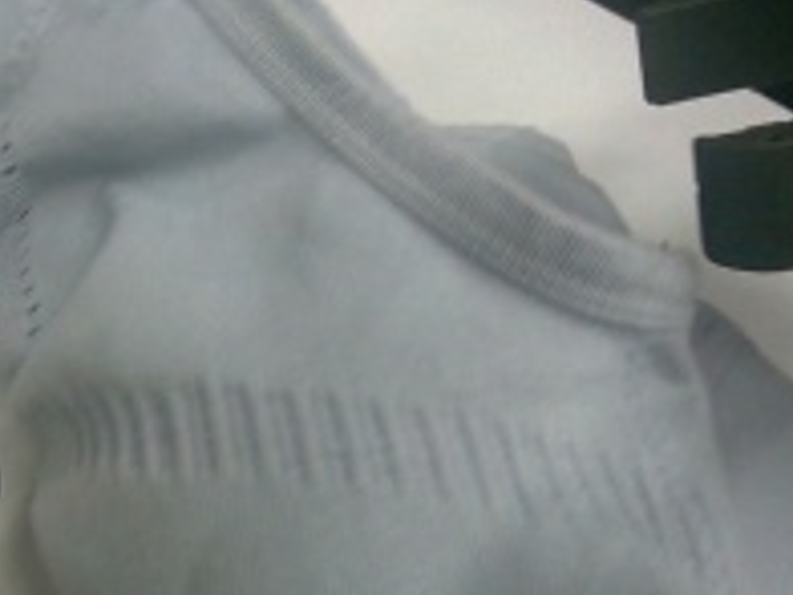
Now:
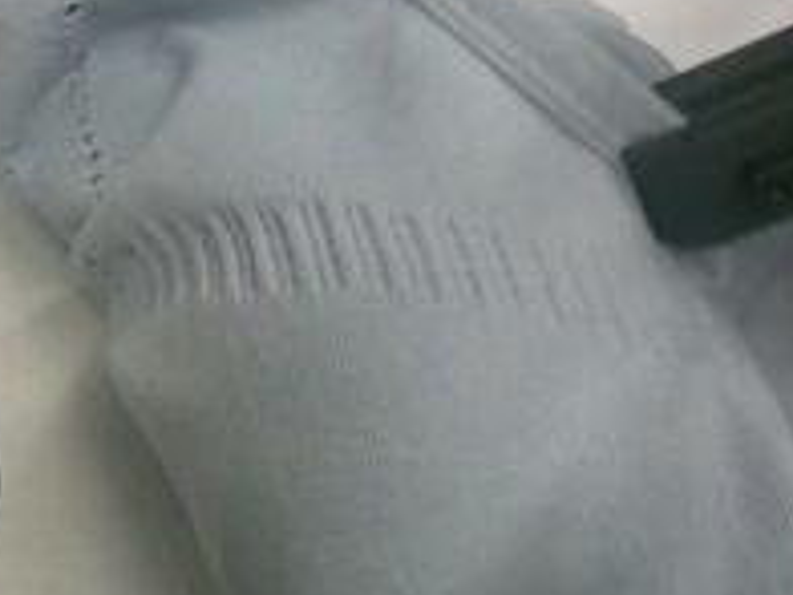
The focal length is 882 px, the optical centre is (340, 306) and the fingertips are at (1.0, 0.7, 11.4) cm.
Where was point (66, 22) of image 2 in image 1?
[4, 182]
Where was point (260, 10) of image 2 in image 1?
[187, 165]
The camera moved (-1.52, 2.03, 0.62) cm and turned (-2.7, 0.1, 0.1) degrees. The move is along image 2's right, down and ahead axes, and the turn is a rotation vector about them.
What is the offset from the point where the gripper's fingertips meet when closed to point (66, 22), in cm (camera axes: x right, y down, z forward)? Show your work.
Match in image 1: (4, 182)
Lens distortion: small
Corrected for the turn = (4, 182) rotated by (2.7, -0.1, -0.1) degrees = (-1, 140)
Parallax in y = 140 - 22 = 118 px
Pixels from centre = 140 - 306 = -166 px
Depth = (focal length * move down - pixels from centre * move ahead) / parallax = (882 * 2.03 - (-166) * 0.62) / 118 = (1790.46 - (-102.92)) / 118 = 1893.38 / 118 = 16.0 cm
Right of the camera = (x - centre x) * depth / focal length = (66 - 340) * 16.0 / 882 = -5.0 cm
Down from the camera = (y - centre y) * depth / focal length = (22 - 306) * 16.0 / 882 = -5.2 cm
From the fingertips = (right, down, depth) - fingertips = (-5.0, -5.2, 16.0) - (1.0, 0.7, 11.4) = (-6.0, -5.9, 4.6) cm
Would closing now pinch that exact spot? no
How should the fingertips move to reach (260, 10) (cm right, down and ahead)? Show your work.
Match in image 1: (187, 165)
Lens distortion: small
Corrected for the turn = (187, 165) rotated by (2.7, -0.1, -0.1) degrees = (184, 122)
Parallax in y = 122 - 10 = 112 px
Pixels from centre = 122 - 306 = -184 px
Depth = (focal length * move down - pixels from centre * move ahead) / parallax = (882 * 2.03 - (-184) * 0.62) / 112 = (1790.46 - (-114.08)) / 112 = 1904.54 / 112 = 17.0 cm
Right of the camera = (x - centre x) * depth / focal length = (260 - 340) * 17.0 / 882 = -1.5 cm
Down from the camera = (y - centre y) * depth / focal length = (10 - 306) * 17.0 / 882 = -5.7 cm
From the fingertips = (right, down, depth) - fingertips = (-1.5, -5.7, 17.0) - (1.0, 0.7, 11.4) = (-2.5, -6.4, 5.6) cm
Would closing now pinch that exact spot? no
